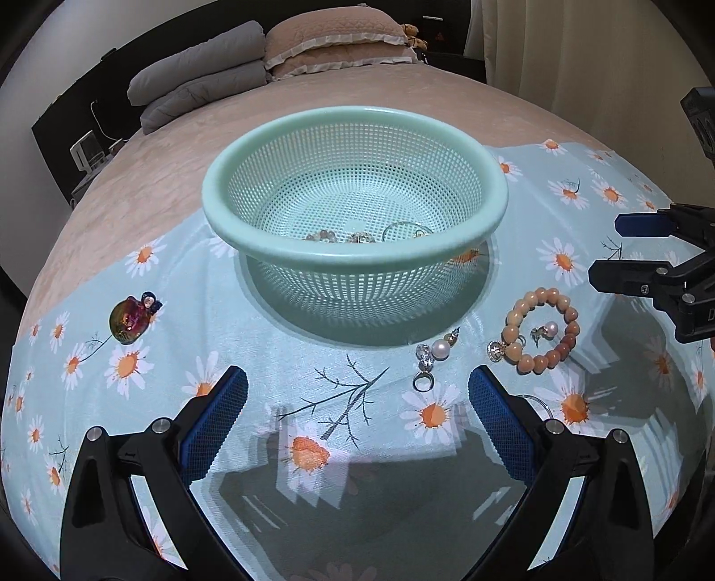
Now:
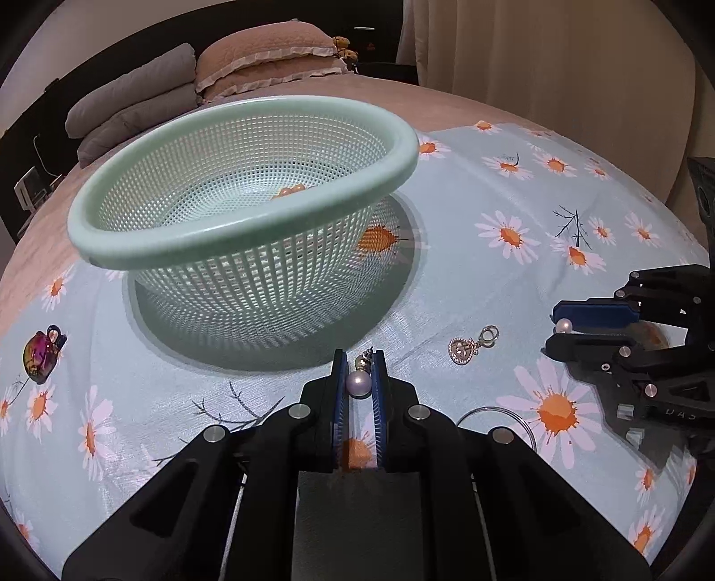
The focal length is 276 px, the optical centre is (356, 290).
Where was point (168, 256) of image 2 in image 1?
[349, 266]
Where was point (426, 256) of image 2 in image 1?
[497, 270]
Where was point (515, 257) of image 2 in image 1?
[564, 279]
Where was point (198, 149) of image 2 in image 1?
[304, 145]
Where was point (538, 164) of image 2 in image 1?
[596, 192]
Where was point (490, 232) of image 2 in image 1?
[548, 257]
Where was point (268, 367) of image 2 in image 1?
[378, 344]
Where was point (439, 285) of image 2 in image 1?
[505, 296]
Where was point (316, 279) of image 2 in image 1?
[419, 281]
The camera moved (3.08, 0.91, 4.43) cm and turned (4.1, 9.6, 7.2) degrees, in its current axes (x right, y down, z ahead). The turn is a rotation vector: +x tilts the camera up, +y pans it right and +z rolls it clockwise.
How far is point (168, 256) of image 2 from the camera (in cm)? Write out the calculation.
In image 1: (349, 266)
Lens distortion: too large to triangulate
Estimated depth ≈ 6.4 cm
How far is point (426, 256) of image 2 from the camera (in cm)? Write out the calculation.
In image 1: (497, 270)
Lens distortion: too large to triangulate
Estimated depth ≈ 16.6 cm
